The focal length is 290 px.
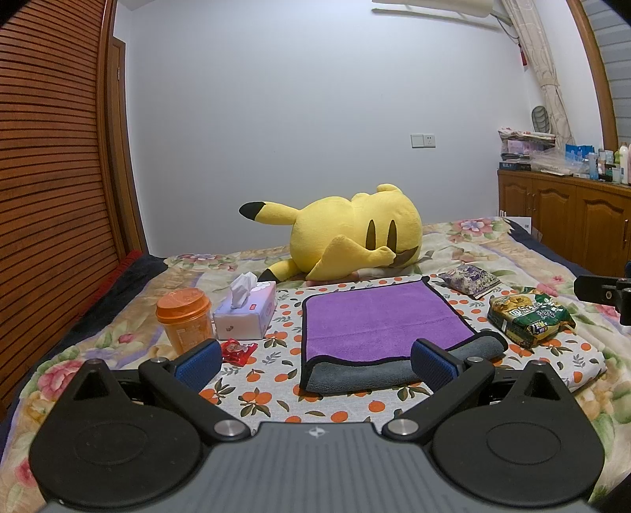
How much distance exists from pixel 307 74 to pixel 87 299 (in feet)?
5.736

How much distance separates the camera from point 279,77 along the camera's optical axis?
1.581 metres

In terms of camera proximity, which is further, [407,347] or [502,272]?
[502,272]

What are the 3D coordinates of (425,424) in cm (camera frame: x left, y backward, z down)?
(-2.6, -6.0, 3.6)

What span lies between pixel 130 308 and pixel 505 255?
1.134m

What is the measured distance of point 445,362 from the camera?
106 mm

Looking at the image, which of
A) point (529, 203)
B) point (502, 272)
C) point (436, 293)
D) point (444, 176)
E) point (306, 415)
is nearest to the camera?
point (306, 415)

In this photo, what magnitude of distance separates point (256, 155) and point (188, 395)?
1.884 m

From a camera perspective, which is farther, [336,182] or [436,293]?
[336,182]

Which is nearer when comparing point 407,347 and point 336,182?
point 407,347

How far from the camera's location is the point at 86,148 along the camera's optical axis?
662 mm

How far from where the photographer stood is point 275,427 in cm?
6.0

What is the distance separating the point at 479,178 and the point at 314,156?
1184mm

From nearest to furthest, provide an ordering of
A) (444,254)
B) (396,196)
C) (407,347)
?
(407,347), (396,196), (444,254)

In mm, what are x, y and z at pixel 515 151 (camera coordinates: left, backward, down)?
(-1357, -1556, -832)

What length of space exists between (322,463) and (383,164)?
1937 mm

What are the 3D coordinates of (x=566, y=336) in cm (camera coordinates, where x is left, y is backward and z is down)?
(-44.4, -37.5, 11.4)

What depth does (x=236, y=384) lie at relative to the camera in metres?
0.408

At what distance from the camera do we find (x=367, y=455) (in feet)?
0.167

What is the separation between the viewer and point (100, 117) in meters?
0.701

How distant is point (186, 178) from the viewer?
1.768 meters

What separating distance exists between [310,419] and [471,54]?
2.425 m

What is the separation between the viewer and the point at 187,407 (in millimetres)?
66
